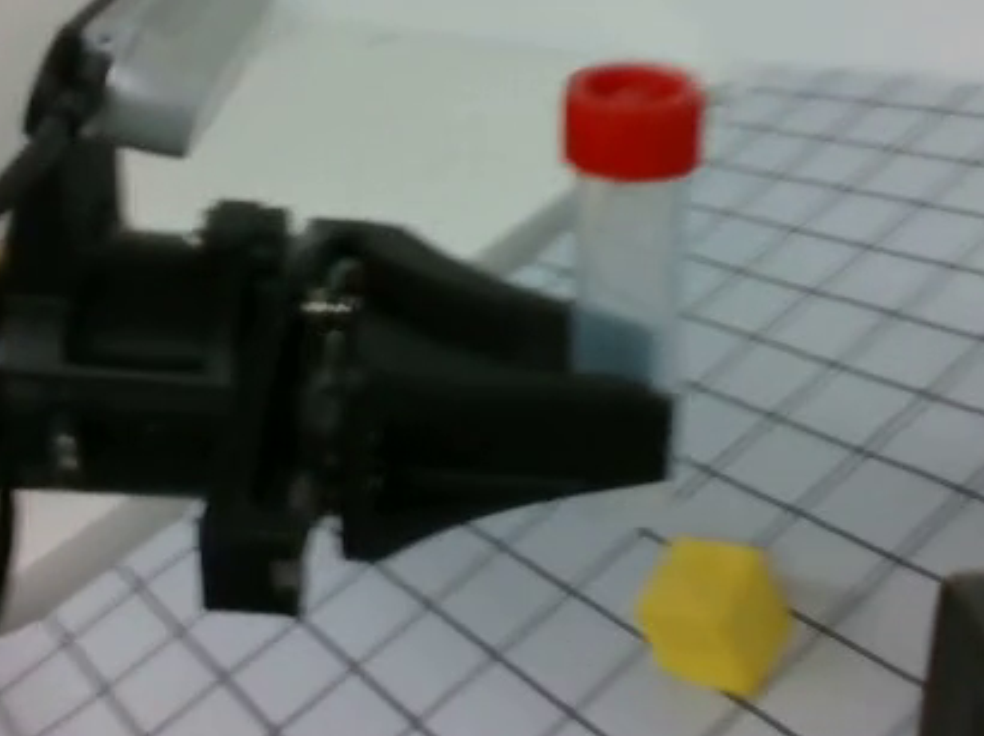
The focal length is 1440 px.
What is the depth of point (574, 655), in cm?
51.5
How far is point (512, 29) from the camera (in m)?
1.08
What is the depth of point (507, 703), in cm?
50.7
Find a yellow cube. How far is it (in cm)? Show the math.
Position in the image: (714, 612)
Endpoints: (648, 578), (785, 647)
Size in pixels = √((785 - 648)² + (647 - 578)²) = 153 px
True size ≈ 5.1 cm
Distance from the camera = focal length × true size / size in pixels = 1440 × 5.1 / 153 = 48.0 cm
